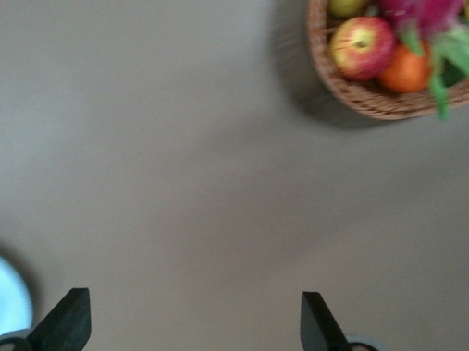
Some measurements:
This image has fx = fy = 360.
**Question:** Quick check: width of the apple at (364, 42) (inches)?
**Answer:** 2.8

**Question:** Where along the depth axis is the apple at (364, 42), counting from the camera (inches)?
**Answer:** 16.1

